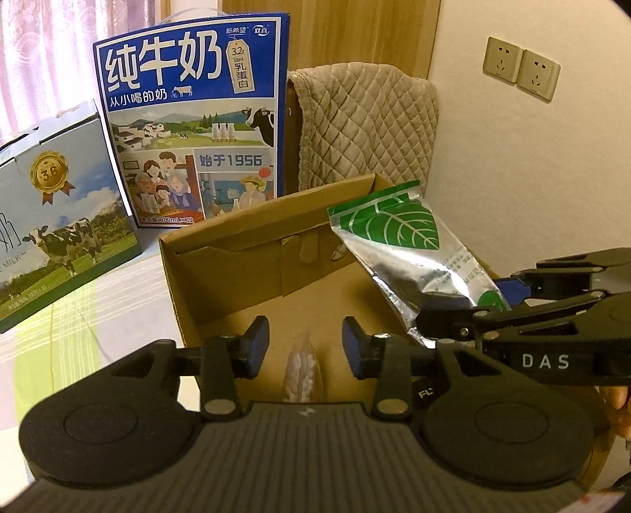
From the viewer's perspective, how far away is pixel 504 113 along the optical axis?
47.0cm

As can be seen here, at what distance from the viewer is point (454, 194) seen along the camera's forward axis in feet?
2.206

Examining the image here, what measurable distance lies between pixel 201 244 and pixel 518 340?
217 mm

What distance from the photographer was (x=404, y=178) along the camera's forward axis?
0.653 meters

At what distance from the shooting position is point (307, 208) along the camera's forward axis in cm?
25.6

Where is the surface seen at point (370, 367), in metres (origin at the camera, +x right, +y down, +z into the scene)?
(0.021, 0.039, 0.092)

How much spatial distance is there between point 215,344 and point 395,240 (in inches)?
4.91

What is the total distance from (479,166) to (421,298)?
578 mm

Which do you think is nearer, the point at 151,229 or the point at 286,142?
the point at 151,229

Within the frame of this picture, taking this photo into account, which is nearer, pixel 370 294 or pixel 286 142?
pixel 370 294

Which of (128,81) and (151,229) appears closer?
(128,81)

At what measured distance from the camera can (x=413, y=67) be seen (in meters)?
0.538

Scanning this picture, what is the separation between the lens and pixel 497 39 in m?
0.392

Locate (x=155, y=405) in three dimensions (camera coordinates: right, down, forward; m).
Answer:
(-0.035, 0.036, 0.055)

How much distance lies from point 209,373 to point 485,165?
27.43 inches

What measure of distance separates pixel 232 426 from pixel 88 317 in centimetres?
34.0

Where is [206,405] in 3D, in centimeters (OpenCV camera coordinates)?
(-2.4, 3.6, 5.9)

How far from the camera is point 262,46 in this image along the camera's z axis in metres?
0.235

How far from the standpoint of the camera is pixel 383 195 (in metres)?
0.201

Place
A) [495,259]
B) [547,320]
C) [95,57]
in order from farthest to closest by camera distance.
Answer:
[495,259] → [95,57] → [547,320]

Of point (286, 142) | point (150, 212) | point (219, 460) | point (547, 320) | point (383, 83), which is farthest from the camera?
point (383, 83)

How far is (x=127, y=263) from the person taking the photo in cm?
34.4

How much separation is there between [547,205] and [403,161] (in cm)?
34.8
